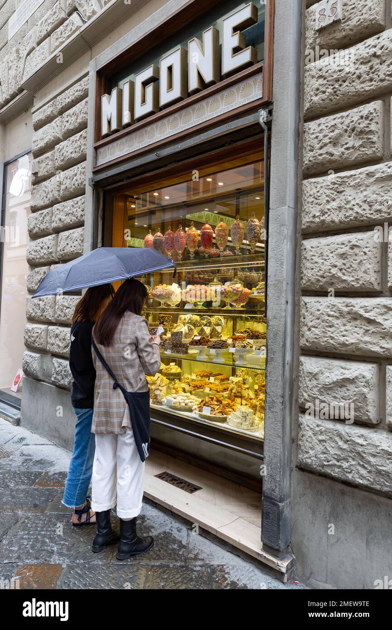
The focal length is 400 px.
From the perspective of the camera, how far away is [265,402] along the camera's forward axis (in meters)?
3.03

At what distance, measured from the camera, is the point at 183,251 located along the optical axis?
5.31 m

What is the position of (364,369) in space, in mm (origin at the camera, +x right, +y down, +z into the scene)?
(1063, 341, 2520)

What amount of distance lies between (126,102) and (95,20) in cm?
137

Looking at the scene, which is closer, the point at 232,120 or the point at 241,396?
the point at 232,120

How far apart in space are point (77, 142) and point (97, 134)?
51 cm

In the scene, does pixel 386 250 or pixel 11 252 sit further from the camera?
pixel 11 252

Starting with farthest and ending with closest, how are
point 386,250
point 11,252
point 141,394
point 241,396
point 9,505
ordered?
point 11,252, point 241,396, point 9,505, point 141,394, point 386,250

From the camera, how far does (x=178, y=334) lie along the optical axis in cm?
514

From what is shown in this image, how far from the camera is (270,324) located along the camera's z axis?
3.02 m

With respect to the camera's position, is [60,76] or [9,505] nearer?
[9,505]

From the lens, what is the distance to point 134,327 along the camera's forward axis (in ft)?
9.78

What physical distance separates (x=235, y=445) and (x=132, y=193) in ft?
11.0

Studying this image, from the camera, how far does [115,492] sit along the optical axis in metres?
3.17

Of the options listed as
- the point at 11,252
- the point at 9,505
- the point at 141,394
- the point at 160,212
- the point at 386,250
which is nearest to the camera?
the point at 386,250

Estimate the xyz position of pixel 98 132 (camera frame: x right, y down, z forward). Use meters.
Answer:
(-1.24, -2.34, 5.11)

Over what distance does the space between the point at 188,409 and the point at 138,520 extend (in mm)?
1327

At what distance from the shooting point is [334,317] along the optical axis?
2.66 metres

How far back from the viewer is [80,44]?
5438 mm

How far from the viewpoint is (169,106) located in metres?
4.24

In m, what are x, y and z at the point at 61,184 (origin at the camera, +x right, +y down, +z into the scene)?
(-1.92, -1.86, 5.72)

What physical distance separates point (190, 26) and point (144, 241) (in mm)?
2502
